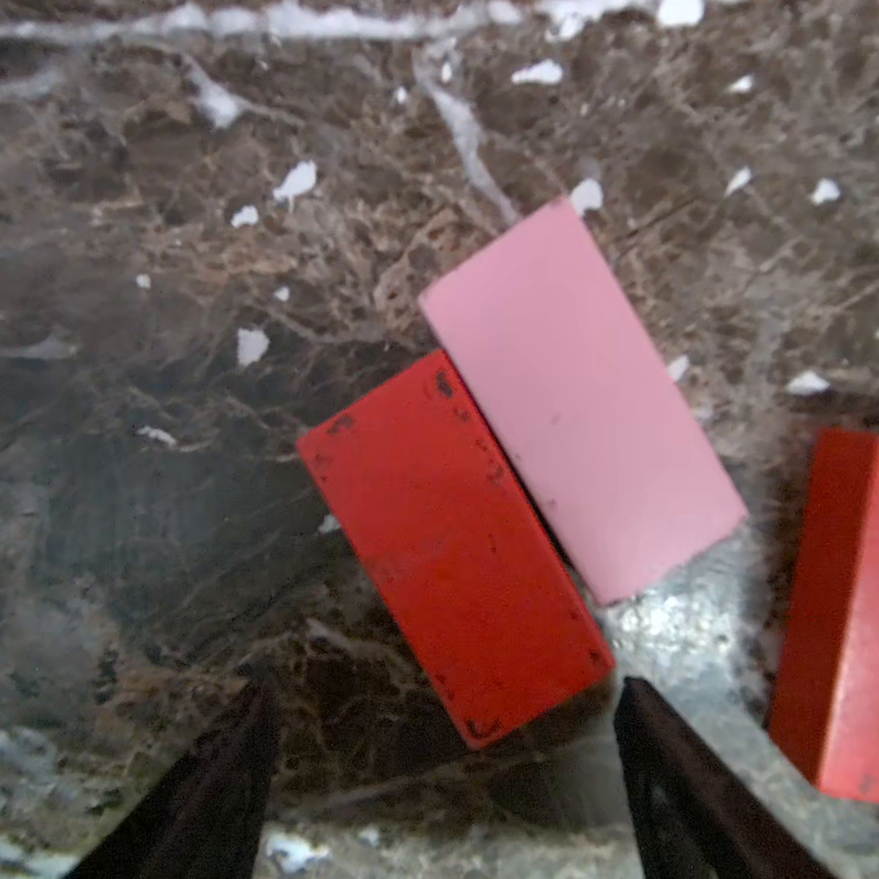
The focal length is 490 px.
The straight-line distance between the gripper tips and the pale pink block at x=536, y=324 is 69 millimetres.
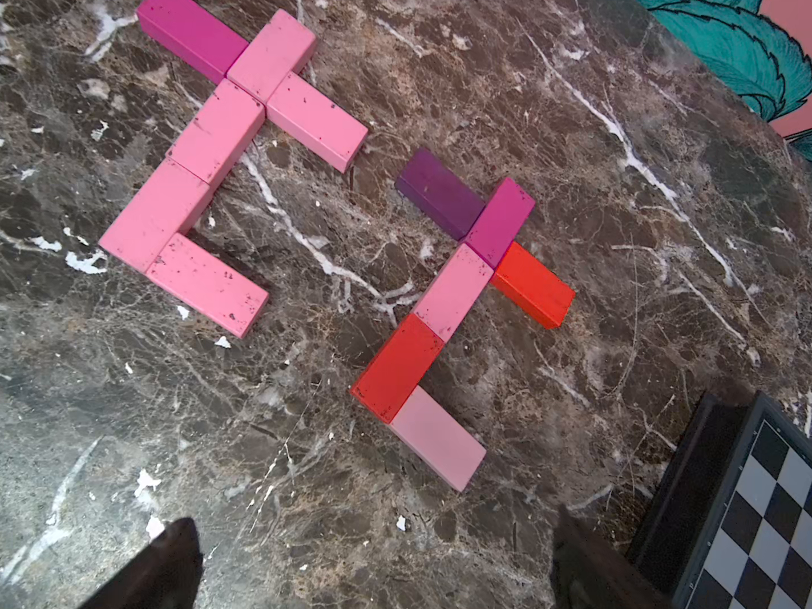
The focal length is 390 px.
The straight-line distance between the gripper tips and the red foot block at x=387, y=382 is 142 millimetres.
